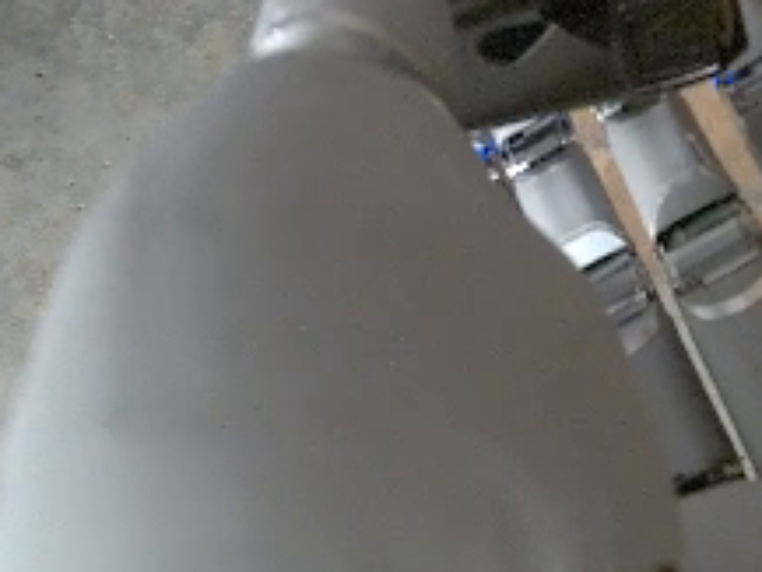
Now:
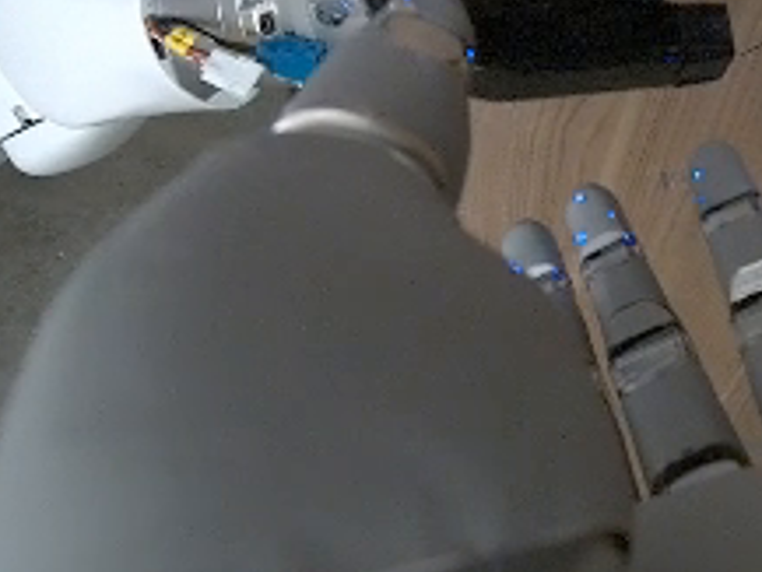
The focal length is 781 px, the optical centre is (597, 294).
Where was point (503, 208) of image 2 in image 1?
out of view
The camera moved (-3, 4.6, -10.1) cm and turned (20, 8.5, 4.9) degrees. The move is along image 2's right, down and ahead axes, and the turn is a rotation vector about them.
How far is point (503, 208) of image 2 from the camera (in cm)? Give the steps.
Match in image 1: out of view, so can't triangulate
Depth ≈ 60.4 cm
